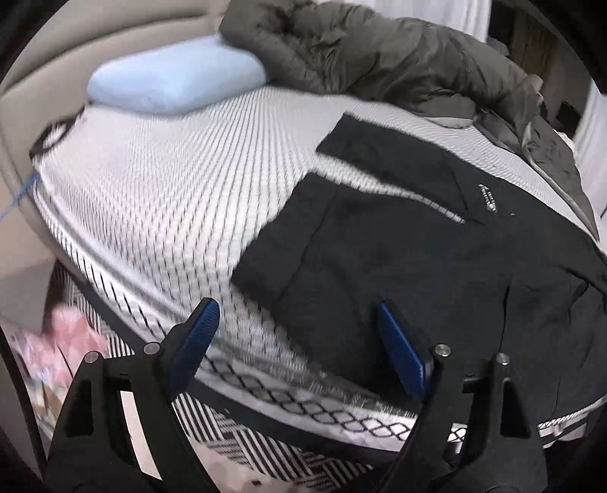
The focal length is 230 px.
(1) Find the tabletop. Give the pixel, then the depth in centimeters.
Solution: Not in view
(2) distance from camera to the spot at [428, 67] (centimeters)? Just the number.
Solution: 45.4
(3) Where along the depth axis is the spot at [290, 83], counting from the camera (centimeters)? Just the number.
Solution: 51.6
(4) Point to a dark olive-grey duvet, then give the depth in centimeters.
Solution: [379, 52], 42.2 centimeters
